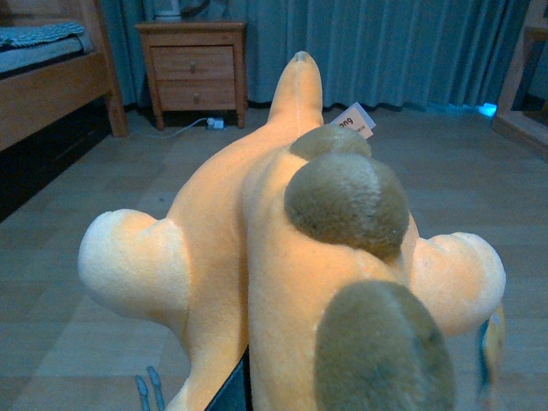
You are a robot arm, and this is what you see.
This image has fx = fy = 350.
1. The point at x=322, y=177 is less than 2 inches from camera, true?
no
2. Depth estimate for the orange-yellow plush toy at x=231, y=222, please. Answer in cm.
11.6
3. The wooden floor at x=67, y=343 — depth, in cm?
70.8
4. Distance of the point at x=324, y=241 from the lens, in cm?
6.6
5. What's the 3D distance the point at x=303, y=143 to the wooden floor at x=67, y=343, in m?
0.818
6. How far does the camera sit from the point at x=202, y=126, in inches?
69.5
